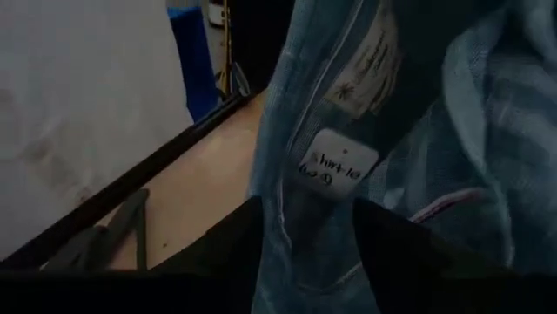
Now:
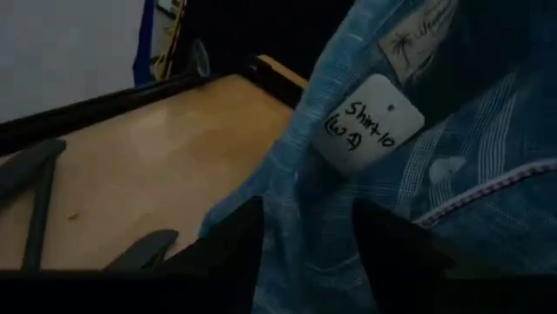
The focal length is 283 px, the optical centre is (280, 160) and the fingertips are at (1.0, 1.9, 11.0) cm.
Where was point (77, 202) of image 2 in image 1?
[167, 233]
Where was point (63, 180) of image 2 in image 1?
[156, 218]
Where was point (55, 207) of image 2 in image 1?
[151, 240]
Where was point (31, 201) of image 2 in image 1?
[135, 239]
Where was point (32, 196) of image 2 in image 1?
[135, 235]
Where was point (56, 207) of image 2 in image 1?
[152, 240]
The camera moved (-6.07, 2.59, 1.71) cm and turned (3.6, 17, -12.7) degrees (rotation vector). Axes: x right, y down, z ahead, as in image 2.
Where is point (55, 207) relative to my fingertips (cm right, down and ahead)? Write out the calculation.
Same point in image 1: (151, 240)
Lens distortion: small
Without the rotation = (151, 240) rotated by (-3.6, -17, 12.7) degrees = (4, 231)
Shift in x = 4 - 55 = -51 px
Pixels from centre = 4 - 280 = -276 px
Depth = (focal length · move right - pixels from centre · move ahead) / shift = (283 · (-6.07) - (-276) · 1.71) / (-51) = (-1717.81 - (-471.96)) / (-51) = -1245.85 / (-51) = 24.4 cm
Right of the camera ≈ -19.7 cm
Down from the camera ≈ 4.1 cm
Offset = (right, down, depth) - fingertips = (-19.7, 4.1, 24.4) - (1.0, 1.9, 11.0) = (-20.7, 2.2, 13.4) cm
Between the fingers? no
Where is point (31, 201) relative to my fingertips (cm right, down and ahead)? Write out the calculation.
Same point in image 1: (135, 239)
Lens distortion: small
Without the rotation = (135, 239) rotated by (-3.6, -17, 12.7) degrees = (-21, 227)
Shift in x = -21 - 31 = -52 px
Pixels from centre = -21 - 280 = -301 px
Depth = (focal length · move right - pixels from centre · move ahead) / shift = (283 · (-6.07) - (-301) · 1.71) / (-52) = (-1717.81 - (-514.71)) / (-52) = -1203.1 / (-52) = 23.1 cm
Right of the camera ≈ -20.6 cm
Down from the camera ≈ 3.4 cm
Offset = (right, down, depth) - fingertips = (-20.6, 3.4, 23.1) - (1.0, 1.9, 11.0) = (-21.6, 1.5, 12.1) cm
Between the fingers? no
